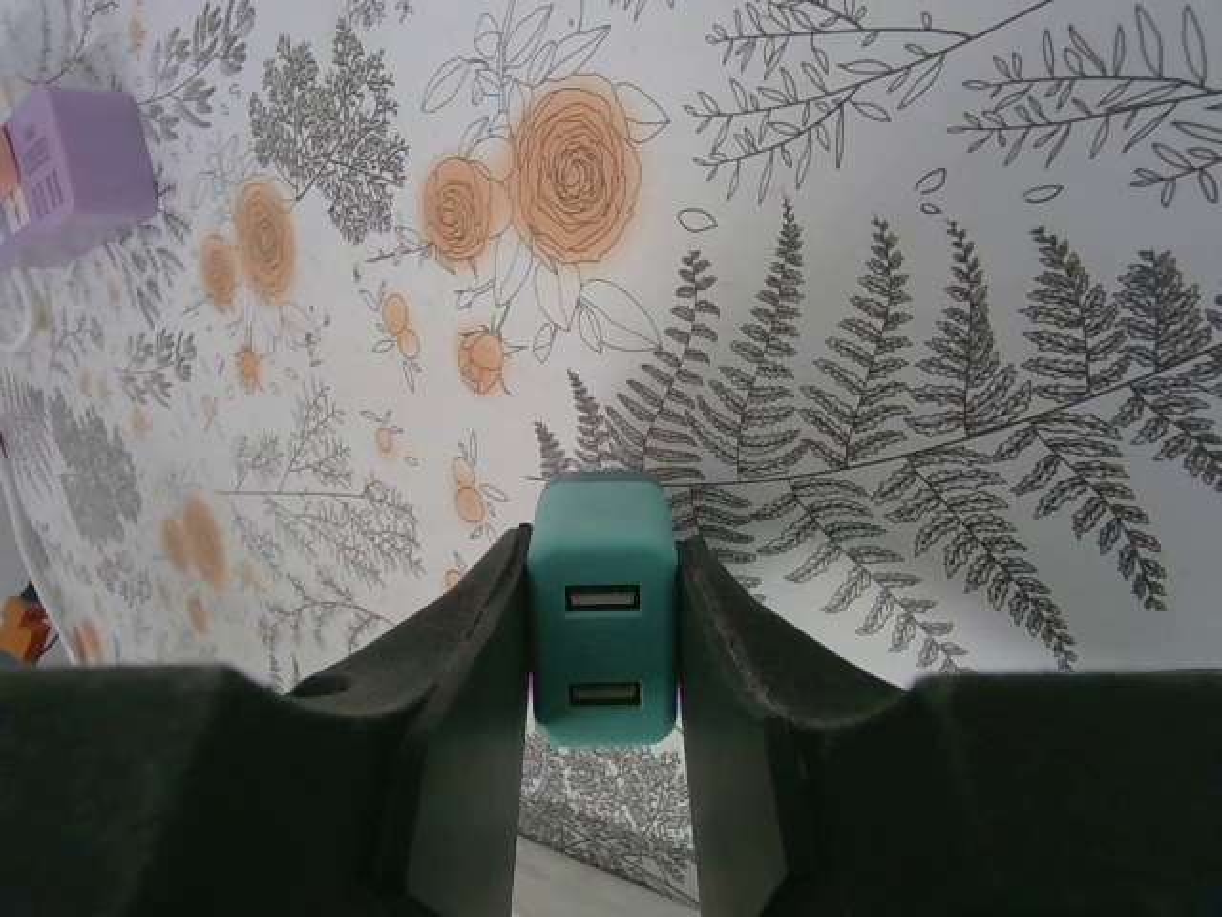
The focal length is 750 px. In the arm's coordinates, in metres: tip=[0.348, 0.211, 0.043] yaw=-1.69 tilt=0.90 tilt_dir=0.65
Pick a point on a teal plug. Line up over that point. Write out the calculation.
Teal plug: at (604, 574)
Where the gripper would land: (692, 514)
Gap right in the picture ≈ 0.016 m (measured parallel to the ground, though from here the point appears left of the landing spot)
Gap up in the picture ≈ 0.006 m (measured parallel to the ground, though from here the point appears below the landing spot)
Picture right, in the arm's axes = (cos(yaw), sin(yaw)) = (cos(-1.69), sin(-1.69)) = (-0.119, -0.993)
Picture up, in the arm's axes = (-sin(yaw), cos(yaw)) = (0.993, -0.119)
Move = gap right * picture right + gap up * picture up = 0.016 * (-0.119, -0.993) + 0.006 * (0.993, -0.119) = (0.004, -0.017) m
New position = tip + move = (0.348, 0.211) + (0.004, -0.017) = (0.352, 0.194) m
Length of the move = sqrt(0.004^2 + (-0.017)^2) = 0.017 m
Already lined up (within 0.02 m)? 0.017 < 0.02, so yes
